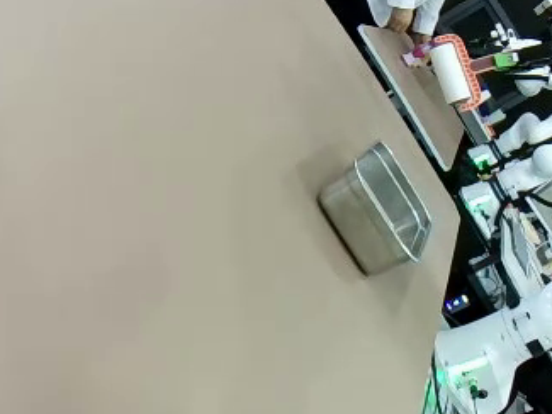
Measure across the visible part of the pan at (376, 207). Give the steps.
Real size ~ 11.1 cm
Opposite edges: (348, 168), (406, 262)
Apparent size = sqrt((406 - 348)**2 + (262 - 168)**2) = 110 px
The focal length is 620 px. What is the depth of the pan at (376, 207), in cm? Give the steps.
Distance = focal length * real size / apparent size = 620 * 11.1 / 110 = 62.6 cm
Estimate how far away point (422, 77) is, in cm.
247.7
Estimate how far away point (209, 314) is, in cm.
39.2
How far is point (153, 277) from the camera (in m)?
0.36
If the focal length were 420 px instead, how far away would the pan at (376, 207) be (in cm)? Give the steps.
Distance = focal length * real size / apparent size = 420 * 11.1 / 110 = 42.4 cm
